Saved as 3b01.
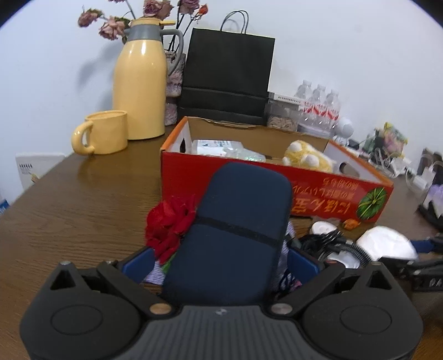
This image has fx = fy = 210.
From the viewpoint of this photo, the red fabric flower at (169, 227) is 147 mm away.
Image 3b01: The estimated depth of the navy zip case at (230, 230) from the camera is 142 mm.
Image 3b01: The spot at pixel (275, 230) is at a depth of 145 mm.
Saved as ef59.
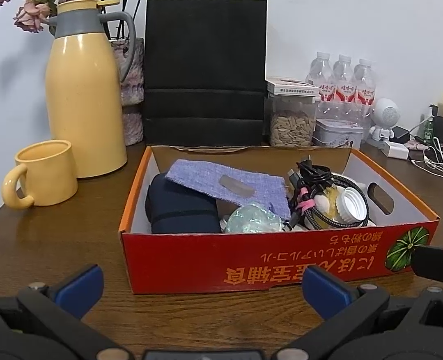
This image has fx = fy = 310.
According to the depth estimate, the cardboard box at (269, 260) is 255 mm from the camera.
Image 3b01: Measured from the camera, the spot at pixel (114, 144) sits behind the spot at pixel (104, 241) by 186 mm.
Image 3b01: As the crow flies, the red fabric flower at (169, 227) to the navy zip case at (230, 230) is 45 mm.
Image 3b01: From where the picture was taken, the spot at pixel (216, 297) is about 118 mm away.
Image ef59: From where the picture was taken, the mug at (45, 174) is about 387 mm away.
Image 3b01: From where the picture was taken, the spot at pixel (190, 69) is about 509 mm away.
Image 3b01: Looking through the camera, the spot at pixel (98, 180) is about 275 mm away.
